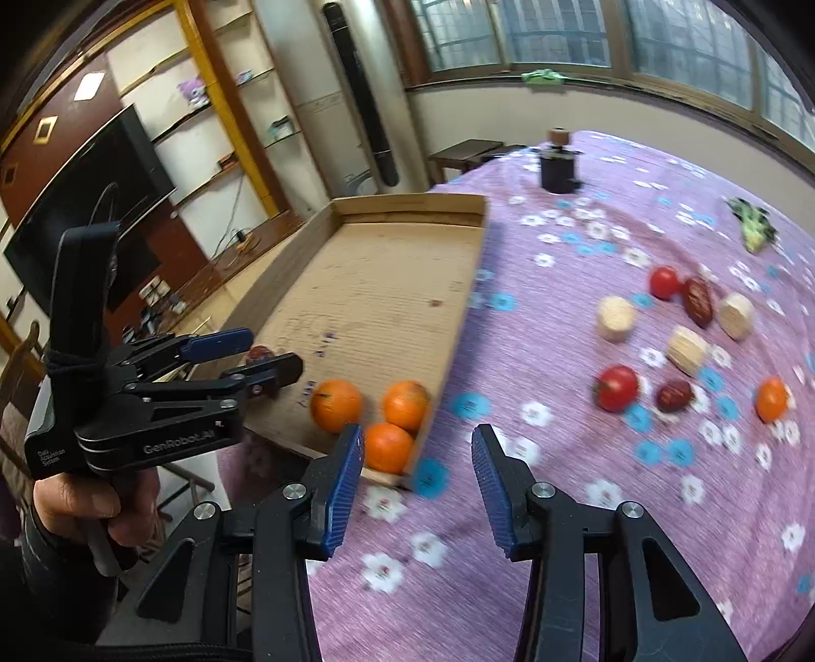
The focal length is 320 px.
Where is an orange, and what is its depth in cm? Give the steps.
Position in the image: (335, 405)
Opposite edges: (312, 417), (359, 392)
Apparent size = √((359 − 312)² + (417 − 392)²) = 53 px
Actual size ≈ 3.5 cm
Distance from the camera = focal length × actual size / apparent size = 320 × 3.5 / 53 = 21.1 cm
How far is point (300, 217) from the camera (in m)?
1.680
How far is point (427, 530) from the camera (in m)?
0.159
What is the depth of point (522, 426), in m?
0.187
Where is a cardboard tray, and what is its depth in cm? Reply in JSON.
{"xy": [366, 293], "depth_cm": 29.3}
